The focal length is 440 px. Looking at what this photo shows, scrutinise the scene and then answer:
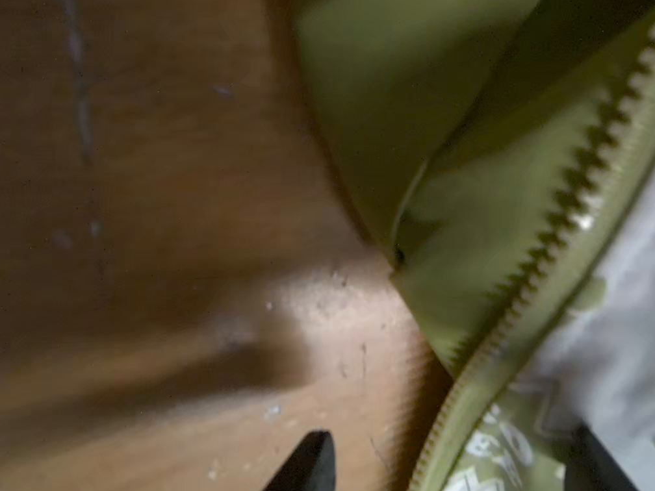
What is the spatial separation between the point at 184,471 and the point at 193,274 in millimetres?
47

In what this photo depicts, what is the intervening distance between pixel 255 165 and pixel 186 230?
0.056ft

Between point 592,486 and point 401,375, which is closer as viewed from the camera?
point 592,486

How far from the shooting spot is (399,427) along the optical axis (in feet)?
0.416

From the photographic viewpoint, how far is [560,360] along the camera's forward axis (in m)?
0.076

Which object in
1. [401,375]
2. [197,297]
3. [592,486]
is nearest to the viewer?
[592,486]

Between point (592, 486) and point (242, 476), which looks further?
point (242, 476)

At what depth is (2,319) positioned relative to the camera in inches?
3.67

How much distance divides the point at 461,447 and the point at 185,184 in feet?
0.273

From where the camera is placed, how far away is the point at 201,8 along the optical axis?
77 mm

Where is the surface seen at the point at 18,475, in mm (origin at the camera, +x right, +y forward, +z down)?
(-56, 107, 41)

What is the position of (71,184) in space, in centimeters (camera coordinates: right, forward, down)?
(-4.0, 8.6, -1.0)

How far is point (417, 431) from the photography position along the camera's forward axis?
0.129 m

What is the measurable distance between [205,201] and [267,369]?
0.040m

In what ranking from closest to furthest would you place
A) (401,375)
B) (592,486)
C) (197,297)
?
(592,486) < (197,297) < (401,375)

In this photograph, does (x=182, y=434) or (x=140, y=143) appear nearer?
(x=140, y=143)

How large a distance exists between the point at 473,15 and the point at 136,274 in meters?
0.075

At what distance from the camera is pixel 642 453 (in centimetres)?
7.6

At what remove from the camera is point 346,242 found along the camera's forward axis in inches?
3.93

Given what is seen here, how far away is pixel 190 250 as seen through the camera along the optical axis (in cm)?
9.4

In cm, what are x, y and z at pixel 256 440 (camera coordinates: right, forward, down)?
(-1.5, 11.7, 4.3)

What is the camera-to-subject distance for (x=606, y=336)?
7.0 centimetres

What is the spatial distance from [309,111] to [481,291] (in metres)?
0.046
